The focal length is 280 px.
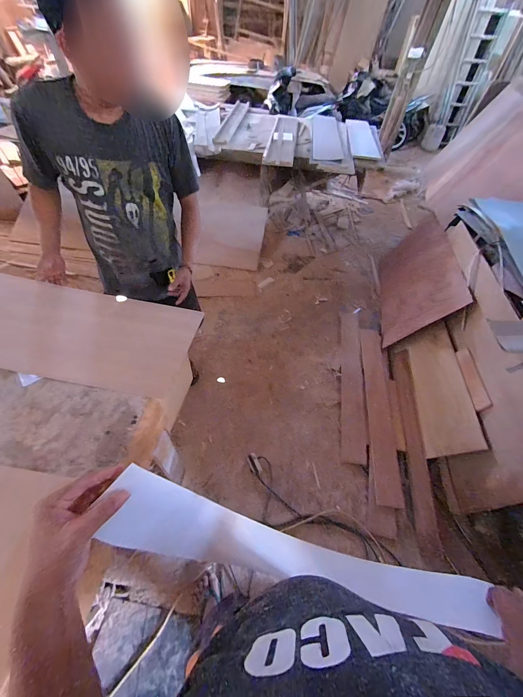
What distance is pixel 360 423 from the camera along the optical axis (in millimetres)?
1654

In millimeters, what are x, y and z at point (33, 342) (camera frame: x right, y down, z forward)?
(-882, -25, 1077)

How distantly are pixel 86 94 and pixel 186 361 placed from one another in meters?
0.88

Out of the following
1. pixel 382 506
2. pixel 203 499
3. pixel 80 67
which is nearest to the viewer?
pixel 203 499

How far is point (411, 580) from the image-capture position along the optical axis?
692 millimetres

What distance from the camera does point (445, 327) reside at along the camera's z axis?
175.0 cm

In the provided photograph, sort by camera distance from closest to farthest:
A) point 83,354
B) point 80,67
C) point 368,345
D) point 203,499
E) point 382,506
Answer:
point 203,499 < point 80,67 < point 83,354 < point 382,506 < point 368,345

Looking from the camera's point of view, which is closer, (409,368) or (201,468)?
(201,468)

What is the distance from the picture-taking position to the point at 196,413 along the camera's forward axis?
168.0 centimetres

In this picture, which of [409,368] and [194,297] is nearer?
[194,297]

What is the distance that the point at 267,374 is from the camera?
6.447 ft

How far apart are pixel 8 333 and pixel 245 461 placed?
47.86 inches

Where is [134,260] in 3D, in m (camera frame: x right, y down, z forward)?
(-0.496, -0.342, 1.087)

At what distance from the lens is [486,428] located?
4.462 ft

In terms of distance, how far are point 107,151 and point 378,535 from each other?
1919 millimetres

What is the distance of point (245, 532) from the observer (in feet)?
2.41

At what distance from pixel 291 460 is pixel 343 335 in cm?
100.9

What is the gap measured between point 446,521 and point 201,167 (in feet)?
9.93

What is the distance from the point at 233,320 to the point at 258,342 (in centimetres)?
28.3

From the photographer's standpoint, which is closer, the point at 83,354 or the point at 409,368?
the point at 83,354

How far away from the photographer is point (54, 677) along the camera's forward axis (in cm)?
29.3

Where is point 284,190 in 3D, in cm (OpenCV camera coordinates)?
(21.2, -144.4, 254.1)

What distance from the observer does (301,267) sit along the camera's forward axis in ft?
8.45
